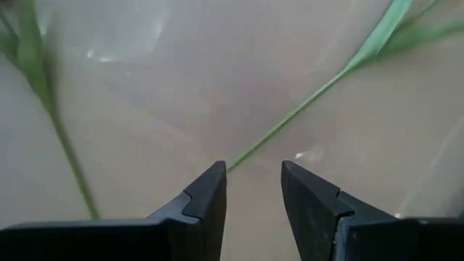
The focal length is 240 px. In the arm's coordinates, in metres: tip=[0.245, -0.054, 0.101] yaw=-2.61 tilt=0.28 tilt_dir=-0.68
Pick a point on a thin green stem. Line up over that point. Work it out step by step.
Thin green stem: pixel (286, 121)
Where the gripper would land: (259, 138)
Offset right in the picture ~ 0.024 m
Offset up in the picture ~ 0.016 m
Picture right, in the arm's axes = (cos(yaw), sin(yaw)) = (cos(-2.61), sin(-2.61)) = (-0.862, -0.507)
Picture up, in the arm's axes = (-sin(yaw), cos(yaw)) = (0.507, -0.862)
Move = offset right * picture right + offset up * picture up = 0.024 * (-0.862, -0.507) + 0.016 * (0.507, -0.862) = (-0.013, -0.026) m
New position = tip + move = (0.245, -0.054) + (-0.013, -0.026) = (0.232, -0.080) m
Length of the move = sqrt((-0.013)**2 + (-0.026)**2) = 0.029 m
Already lined up (within 0.02 m)? 0.029 >= 0.02, so no
